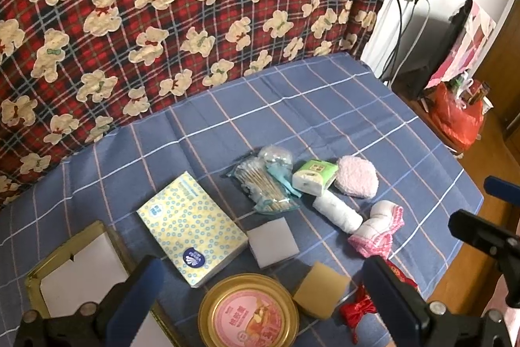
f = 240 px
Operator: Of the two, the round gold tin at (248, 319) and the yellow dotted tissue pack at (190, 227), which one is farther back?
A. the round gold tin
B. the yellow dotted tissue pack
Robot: B
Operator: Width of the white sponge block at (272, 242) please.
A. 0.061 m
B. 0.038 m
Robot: A
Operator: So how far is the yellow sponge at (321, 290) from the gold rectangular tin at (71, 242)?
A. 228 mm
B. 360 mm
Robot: B
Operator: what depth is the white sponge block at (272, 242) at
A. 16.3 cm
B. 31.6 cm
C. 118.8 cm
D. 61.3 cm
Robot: B
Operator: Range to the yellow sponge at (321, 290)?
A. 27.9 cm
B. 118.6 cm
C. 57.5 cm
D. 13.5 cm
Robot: A
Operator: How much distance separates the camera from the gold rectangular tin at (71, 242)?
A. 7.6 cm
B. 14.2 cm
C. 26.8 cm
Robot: C
